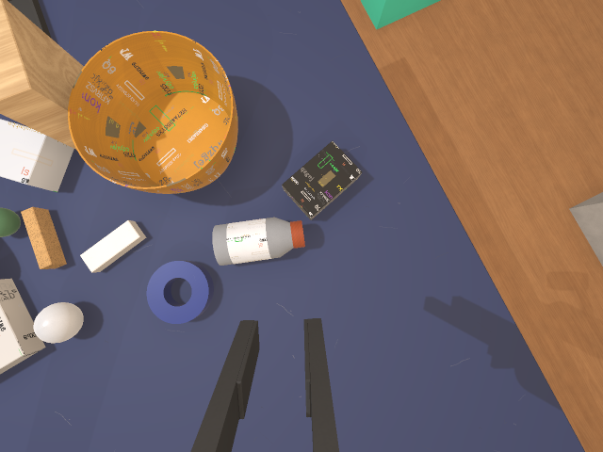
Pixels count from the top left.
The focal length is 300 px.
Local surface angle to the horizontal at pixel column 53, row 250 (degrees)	90 deg
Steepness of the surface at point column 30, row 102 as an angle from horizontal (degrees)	90 deg
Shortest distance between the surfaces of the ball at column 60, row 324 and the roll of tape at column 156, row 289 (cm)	7.6cm
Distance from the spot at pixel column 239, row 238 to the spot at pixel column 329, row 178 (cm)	11.9cm
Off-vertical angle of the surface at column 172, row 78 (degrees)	16 deg
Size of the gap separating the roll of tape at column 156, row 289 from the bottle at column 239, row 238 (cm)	2.2cm
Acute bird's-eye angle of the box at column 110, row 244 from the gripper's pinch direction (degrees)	36 deg
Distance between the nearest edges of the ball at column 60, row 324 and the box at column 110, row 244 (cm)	3.9cm
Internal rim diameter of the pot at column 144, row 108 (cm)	15.6cm
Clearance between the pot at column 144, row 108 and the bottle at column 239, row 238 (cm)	4.6cm
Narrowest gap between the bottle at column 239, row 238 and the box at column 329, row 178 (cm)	1.0cm
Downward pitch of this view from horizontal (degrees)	84 deg
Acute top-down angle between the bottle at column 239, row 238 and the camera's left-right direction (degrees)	8 deg
